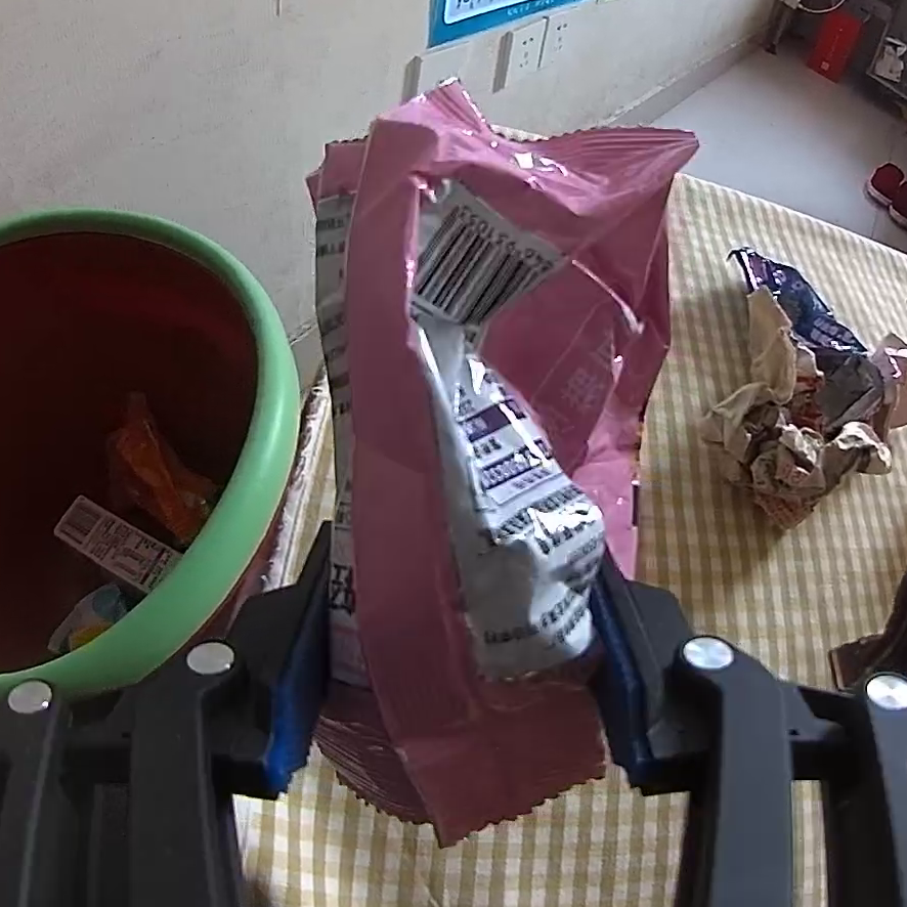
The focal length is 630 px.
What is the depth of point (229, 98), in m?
0.448
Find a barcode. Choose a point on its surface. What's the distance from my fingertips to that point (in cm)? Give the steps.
Where the fingertips would meet: at (459, 543), depth: about 13.1 cm
Barcode: at (474, 264), depth: about 9.6 cm
Ahead = object depth - fingertip depth = 9.6 - 13.1 = -3.5 cm
Right of the fingertips: about 0.2 cm
Down from the fingertips: about -5.2 cm
Distance = sqrt(ahead^2 + right^2 + down^2) = sqrt((-3.5)^2 + 0.2^2 + (-5.2)^2) = 6.3 cm
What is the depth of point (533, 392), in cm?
11.8
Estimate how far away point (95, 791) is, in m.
0.062
